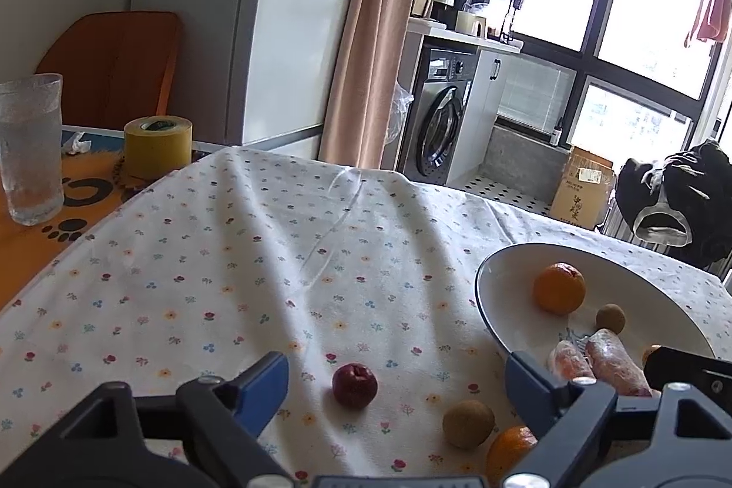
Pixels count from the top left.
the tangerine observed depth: 0.188 m
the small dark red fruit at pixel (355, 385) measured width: 0.025 m
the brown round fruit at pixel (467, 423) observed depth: 0.207 m
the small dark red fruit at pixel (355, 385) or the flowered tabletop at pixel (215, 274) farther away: the flowered tabletop
